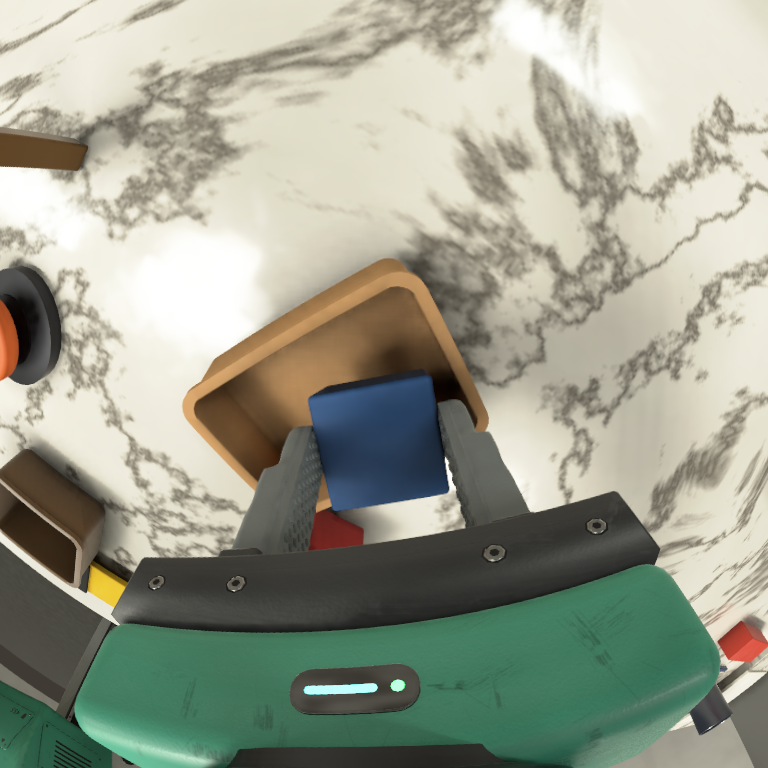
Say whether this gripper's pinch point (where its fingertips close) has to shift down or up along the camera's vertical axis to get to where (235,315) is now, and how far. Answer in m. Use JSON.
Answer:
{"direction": "up", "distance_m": 0.060}

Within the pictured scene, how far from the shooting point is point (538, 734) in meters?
0.03

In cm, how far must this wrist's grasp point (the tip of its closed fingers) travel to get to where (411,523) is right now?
13.4

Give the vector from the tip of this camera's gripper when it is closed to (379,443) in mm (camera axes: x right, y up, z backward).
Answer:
(0, -3, 8)

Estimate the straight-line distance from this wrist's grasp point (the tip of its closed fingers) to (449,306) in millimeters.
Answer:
89

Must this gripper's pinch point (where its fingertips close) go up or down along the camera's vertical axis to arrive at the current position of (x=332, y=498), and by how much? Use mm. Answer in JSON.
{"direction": "down", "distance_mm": 27}

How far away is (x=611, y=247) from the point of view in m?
0.20

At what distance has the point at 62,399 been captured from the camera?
0.754 ft

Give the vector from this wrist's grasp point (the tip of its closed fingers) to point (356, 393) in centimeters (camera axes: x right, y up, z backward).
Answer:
(-0.8, 1.7, 0.9)

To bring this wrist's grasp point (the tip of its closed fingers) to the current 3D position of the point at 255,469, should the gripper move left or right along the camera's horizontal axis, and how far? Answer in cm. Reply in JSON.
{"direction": "left", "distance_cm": 6.6}

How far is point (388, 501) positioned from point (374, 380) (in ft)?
0.17

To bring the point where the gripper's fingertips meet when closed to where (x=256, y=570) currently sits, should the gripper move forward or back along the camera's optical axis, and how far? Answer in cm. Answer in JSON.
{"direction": "back", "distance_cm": 9.2}

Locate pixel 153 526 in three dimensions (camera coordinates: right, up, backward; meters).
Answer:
(-0.189, -0.117, -0.274)

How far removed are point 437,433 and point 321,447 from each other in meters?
0.05

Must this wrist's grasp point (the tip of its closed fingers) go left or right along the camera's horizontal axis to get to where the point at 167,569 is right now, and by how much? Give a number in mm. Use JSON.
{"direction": "left", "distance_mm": 47}

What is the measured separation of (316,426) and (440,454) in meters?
0.05

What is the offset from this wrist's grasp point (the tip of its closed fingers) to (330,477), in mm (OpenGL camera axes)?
(-20, -17, 5)

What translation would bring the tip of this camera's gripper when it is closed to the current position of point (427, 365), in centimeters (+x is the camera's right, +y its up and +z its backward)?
(2.6, 3.1, -5.5)

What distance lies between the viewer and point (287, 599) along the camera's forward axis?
0.210 feet

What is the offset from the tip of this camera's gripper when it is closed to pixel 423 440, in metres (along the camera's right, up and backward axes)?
(0.018, -0.001, 0.009)
